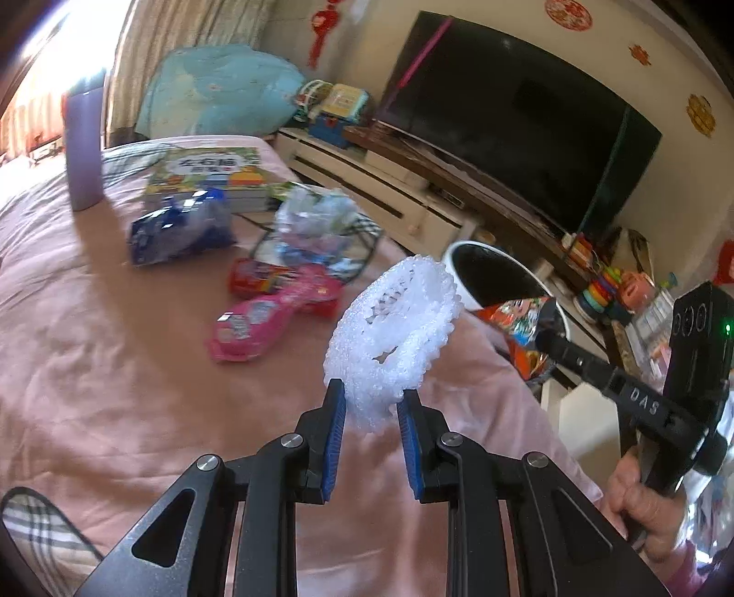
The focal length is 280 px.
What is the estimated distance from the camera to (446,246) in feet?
3.65

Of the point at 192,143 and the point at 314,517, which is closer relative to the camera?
the point at 314,517

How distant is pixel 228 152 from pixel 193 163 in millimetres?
70

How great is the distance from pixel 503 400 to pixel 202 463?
244 millimetres

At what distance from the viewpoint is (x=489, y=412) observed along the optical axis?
0.728 ft

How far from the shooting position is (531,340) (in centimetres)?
17.0

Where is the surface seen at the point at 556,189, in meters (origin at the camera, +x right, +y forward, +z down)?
(0.782, 0.924, -0.530)

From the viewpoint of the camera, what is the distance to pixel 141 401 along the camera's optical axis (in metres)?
0.14

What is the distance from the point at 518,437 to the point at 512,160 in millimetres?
1189

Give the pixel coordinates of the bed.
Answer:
(115, 391)

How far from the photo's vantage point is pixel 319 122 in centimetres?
124.7

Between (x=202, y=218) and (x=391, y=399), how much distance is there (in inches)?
8.92

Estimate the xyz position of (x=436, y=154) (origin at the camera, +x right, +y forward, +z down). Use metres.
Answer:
(0.304, 1.137, -0.737)

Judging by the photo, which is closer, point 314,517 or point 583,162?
point 314,517

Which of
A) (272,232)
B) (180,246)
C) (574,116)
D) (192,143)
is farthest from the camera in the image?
(574,116)

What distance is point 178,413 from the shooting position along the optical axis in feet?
0.47

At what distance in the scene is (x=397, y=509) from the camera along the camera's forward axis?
0.491 ft

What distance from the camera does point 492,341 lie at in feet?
0.91
